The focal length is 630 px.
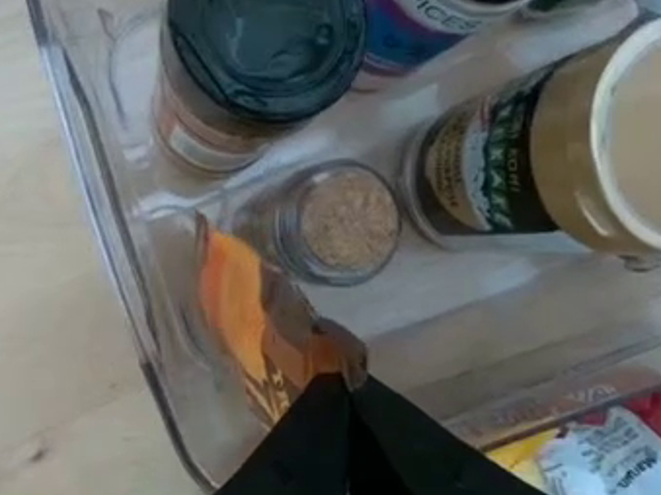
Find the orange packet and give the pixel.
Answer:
(242,316)

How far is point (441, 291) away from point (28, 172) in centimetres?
16.8

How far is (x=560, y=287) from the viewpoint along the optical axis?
28.4 cm

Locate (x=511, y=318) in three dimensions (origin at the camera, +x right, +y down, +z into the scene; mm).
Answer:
(77, 31, 276)

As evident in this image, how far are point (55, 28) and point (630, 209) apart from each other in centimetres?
19.5

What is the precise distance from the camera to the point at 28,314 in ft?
0.716

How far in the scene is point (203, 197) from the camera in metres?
0.236

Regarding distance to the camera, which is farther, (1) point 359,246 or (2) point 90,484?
(2) point 90,484

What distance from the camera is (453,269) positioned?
0.269 meters

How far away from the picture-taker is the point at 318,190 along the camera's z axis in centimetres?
18.9

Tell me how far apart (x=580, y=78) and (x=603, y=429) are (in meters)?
0.111

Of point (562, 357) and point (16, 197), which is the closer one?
point (16, 197)

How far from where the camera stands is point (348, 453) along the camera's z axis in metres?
0.076

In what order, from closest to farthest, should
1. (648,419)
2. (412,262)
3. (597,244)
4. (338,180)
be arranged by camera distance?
1. (597,244)
2. (338,180)
3. (648,419)
4. (412,262)

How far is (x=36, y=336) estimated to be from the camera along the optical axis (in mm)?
219

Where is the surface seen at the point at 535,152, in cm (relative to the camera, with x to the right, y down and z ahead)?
(5.3, -2.4, 17.0)

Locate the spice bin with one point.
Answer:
(88, 180)

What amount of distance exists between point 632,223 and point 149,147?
0.161 meters

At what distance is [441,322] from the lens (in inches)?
10.50
